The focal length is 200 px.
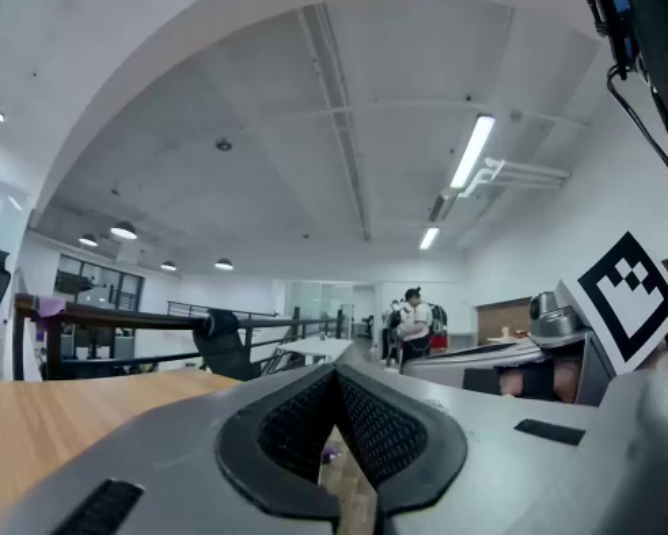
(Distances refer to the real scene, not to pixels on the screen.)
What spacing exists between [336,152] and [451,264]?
181.01 inches

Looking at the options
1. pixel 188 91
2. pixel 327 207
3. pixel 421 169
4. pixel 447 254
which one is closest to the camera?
pixel 188 91

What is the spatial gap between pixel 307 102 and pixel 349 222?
2976 mm

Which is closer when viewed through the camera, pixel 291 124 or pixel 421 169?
pixel 291 124

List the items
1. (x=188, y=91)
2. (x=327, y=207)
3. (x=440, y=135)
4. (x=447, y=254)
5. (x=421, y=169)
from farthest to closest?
1. (x=447, y=254)
2. (x=327, y=207)
3. (x=421, y=169)
4. (x=440, y=135)
5. (x=188, y=91)

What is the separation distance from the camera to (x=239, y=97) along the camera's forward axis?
1.856 meters

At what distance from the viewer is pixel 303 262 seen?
5.831 m

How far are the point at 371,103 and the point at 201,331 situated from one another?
2.688m

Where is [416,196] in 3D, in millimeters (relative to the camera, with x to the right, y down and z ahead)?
(1595, -1376, 3704)

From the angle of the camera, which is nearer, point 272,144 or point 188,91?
point 188,91

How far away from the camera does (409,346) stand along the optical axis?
8.322 feet

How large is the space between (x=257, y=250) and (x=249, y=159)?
11.182 feet

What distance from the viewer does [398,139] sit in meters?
2.512

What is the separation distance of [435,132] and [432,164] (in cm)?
65.0

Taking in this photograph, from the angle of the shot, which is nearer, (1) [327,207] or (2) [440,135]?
(2) [440,135]

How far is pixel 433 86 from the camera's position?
1664 millimetres

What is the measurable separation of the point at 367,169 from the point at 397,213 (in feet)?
5.138

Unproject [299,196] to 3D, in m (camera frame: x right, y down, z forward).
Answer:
(-0.675, -1.402, 3.853)

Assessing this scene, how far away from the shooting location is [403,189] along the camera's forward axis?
354.1 cm

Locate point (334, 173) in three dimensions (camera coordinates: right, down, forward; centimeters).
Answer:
(1.7, -158.8, 325.3)

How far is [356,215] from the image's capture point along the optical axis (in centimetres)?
449.8

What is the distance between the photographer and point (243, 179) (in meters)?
3.304

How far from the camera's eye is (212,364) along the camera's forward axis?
969 millimetres
